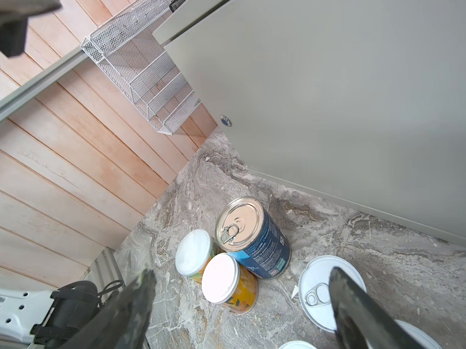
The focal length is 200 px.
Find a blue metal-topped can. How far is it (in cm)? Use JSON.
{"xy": [248, 235], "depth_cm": 28.8}
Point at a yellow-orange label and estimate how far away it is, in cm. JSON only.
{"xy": [240, 302], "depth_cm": 30.6}
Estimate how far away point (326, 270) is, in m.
0.252
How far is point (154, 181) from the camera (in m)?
0.767
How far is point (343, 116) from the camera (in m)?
0.219
